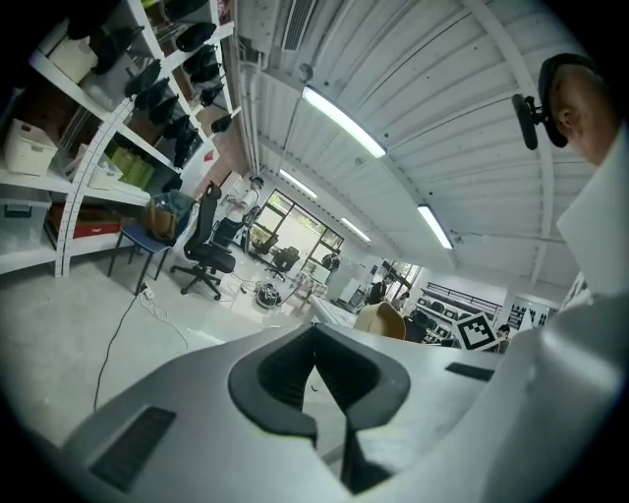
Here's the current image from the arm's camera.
> Measure pixel (423, 251) to pixel (179, 299), straight line. I need it in centimeters. Round it.
540 cm
> How far off is pixel (423, 251) from whoever took this picture, in centimeters? Round it.
391 cm
> From the camera's point of view, is pixel (351, 218) or pixel (346, 130) farther away?
pixel (351, 218)
> I want to know how far pixel (201, 336) is from the camera. I need it in centimeters. Round it.
94 cm
